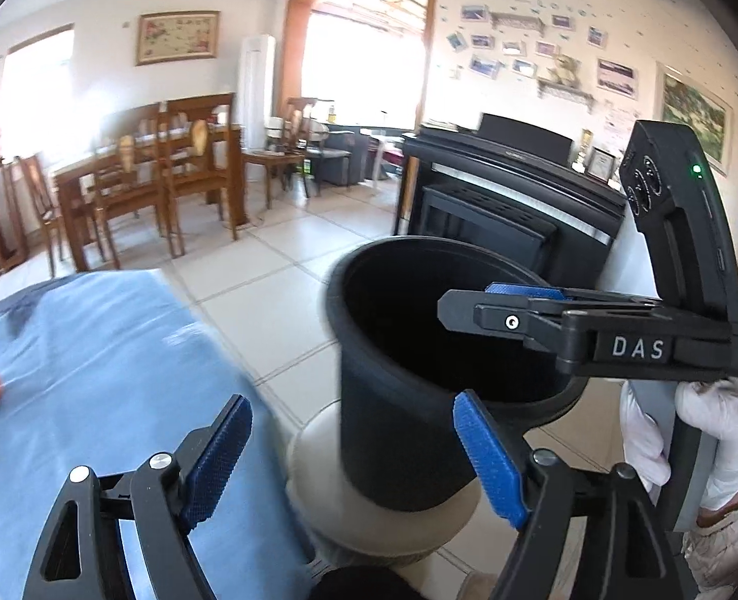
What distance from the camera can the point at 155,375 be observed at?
0.558 feet

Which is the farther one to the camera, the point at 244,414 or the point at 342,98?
the point at 342,98

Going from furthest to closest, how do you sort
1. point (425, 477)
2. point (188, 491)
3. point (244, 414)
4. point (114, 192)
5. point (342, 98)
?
1. point (342, 98)
2. point (114, 192)
3. point (425, 477)
4. point (244, 414)
5. point (188, 491)

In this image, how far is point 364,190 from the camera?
10.694 ft

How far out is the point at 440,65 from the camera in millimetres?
1828

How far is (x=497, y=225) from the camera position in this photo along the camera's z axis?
1.498 meters

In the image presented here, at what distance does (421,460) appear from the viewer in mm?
247

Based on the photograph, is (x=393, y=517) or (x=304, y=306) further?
(x=304, y=306)

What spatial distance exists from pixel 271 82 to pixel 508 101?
8.989 feet

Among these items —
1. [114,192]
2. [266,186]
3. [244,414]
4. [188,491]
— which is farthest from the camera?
[266,186]

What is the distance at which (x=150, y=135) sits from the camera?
1.298 meters

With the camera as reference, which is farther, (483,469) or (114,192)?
(114,192)

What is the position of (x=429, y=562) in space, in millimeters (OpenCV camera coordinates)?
(169, 681, 596)

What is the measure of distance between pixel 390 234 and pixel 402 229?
0.356 ft

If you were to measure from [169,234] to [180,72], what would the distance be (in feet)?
7.725

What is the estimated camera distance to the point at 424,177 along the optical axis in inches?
80.27

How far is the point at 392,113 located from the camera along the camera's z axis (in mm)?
3893

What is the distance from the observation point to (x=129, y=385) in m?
0.160

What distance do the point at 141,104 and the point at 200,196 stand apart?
138.6 cm

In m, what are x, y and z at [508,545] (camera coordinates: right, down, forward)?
(0.418, 0.697, 0.631)

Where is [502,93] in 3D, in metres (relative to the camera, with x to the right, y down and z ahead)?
(0.896, -1.374, 1.615)

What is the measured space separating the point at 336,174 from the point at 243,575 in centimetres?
343.5

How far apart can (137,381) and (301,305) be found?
4.329 ft
